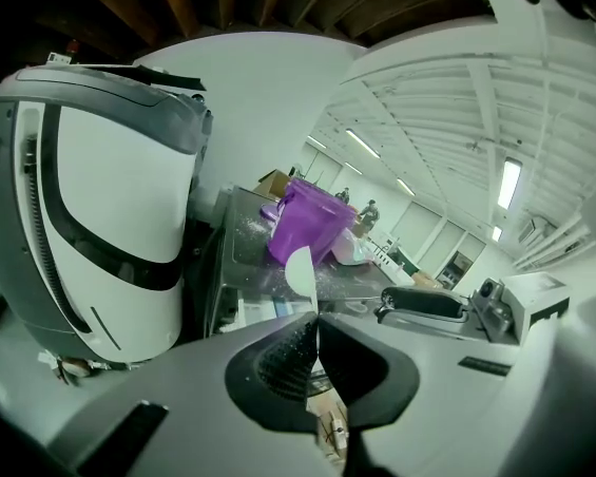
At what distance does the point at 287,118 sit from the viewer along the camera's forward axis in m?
1.264

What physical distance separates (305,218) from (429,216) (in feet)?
19.856

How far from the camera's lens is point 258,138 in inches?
51.04

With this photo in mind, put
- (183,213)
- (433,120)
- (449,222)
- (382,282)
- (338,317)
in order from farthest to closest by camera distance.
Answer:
(449,222)
(433,120)
(382,282)
(183,213)
(338,317)

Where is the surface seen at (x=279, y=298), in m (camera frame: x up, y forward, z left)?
(-0.098, 0.256, 0.032)

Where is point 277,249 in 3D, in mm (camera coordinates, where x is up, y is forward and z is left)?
(-23, 337, 42)

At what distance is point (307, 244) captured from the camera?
0.311 meters

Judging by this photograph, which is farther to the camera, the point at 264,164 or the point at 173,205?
the point at 264,164

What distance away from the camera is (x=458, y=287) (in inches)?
133.98

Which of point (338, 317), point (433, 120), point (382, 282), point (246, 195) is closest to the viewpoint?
point (338, 317)

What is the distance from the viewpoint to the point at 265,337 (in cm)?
7.4

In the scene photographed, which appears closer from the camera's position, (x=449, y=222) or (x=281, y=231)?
(x=281, y=231)

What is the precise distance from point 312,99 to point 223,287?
5.637 feet

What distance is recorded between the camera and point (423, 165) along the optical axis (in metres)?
2.695

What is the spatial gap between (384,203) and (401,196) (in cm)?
68.1

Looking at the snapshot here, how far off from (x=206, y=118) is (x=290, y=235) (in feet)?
3.328

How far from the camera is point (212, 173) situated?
133.6 cm

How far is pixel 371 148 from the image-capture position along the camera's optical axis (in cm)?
321.9

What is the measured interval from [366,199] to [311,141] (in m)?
2.615

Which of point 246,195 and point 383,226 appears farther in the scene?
point 383,226

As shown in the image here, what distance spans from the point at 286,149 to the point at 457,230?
5.674 m

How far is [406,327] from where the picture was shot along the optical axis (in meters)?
0.109

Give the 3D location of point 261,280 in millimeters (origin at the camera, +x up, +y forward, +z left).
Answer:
(-71, 267, 63)
